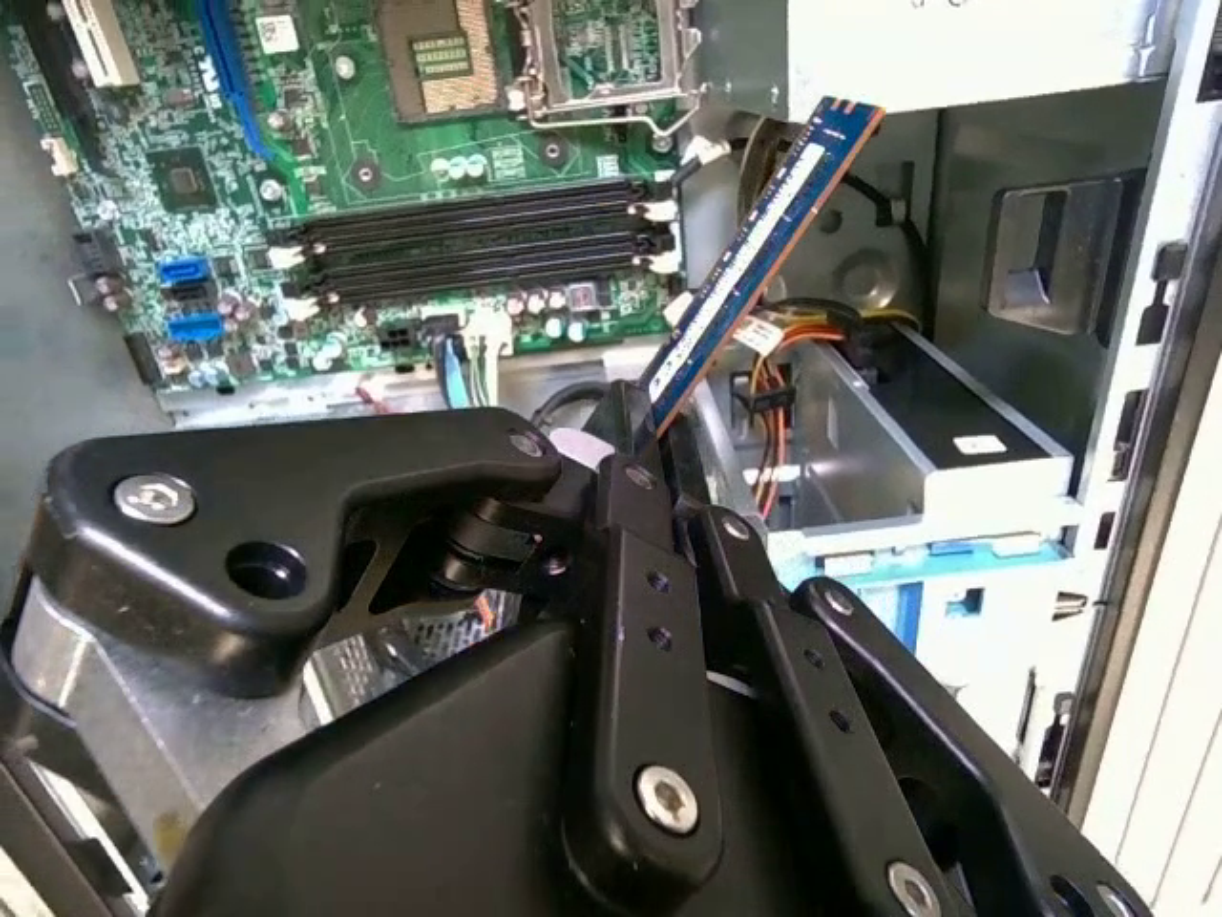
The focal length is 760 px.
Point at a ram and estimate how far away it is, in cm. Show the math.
Position in the image: (774, 241)
Edge pixels: (649, 402), (856, 102)
Size in the image = sqrt((856 - 649)^2 + (402 - 102)^2) = 364 px
True size ≈ 6.8 cm
Depth = focal length * true size / size in the image = 760 * 6.8 / 364 = 14.2 cm
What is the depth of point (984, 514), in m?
0.212
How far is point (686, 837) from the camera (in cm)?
6.1
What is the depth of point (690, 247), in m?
0.324
